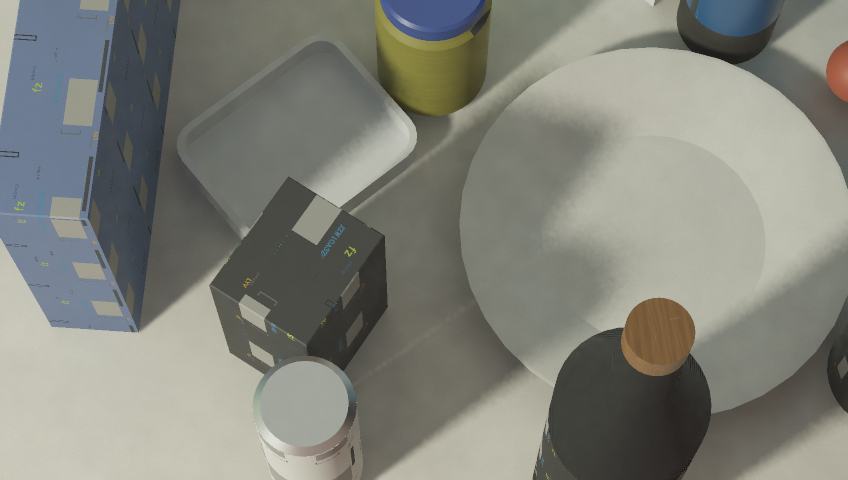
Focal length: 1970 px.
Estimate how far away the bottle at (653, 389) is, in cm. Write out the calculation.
True size ~ 7.3 cm
Opposite edges: (554, 389), (708, 389)
Size in the image = 708 - 554 = 154 px
Depth = focal length * true size / size in the image = 1970 * 7.3 / 154 = 93.4 cm
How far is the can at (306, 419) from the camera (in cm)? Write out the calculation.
True size ~ 5.2 cm
Opposite edges: (256, 425), (357, 414)
Size in the image = sqrt((357 - 256)**2 + (425 - 414)**2) = 102 px
Depth = focal length * true size / size in the image = 1970 * 5.2 / 102 = 100.4 cm
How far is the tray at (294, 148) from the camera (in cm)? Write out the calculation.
True size ~ 12.4 cm
Opposite edges: (215, 206), (381, 86)
Size in the image = sqrt((381 - 215)**2 + (206 - 86)**2) = 205 px
Depth = focal length * true size / size in the image = 1970 * 12.4 / 205 = 119.2 cm
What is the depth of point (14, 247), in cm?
102.3
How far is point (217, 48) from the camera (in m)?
1.22
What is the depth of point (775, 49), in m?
1.22
